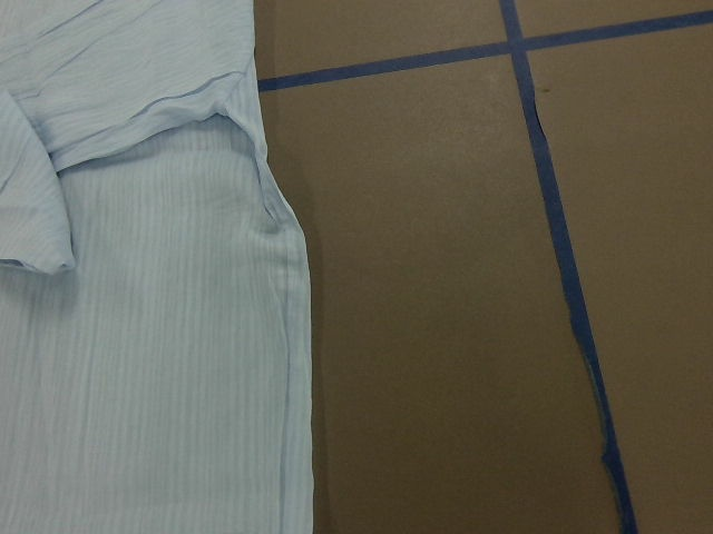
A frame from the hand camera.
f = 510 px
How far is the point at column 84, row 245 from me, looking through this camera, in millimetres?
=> About 328 millimetres
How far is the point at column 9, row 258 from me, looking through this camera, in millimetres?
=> About 299 millimetres
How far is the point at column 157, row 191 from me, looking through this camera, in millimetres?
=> About 335 millimetres
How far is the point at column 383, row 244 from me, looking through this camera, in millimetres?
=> About 306 millimetres
